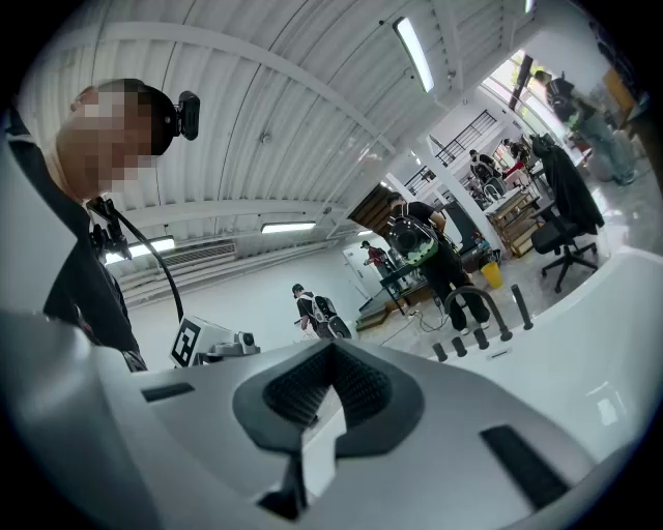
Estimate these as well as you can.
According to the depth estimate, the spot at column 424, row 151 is 2.85 m from the camera.
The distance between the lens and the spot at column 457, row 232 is 3.16 m.
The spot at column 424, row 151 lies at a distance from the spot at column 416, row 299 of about 3.44 m.
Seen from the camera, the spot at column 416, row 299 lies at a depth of 3.18 m.
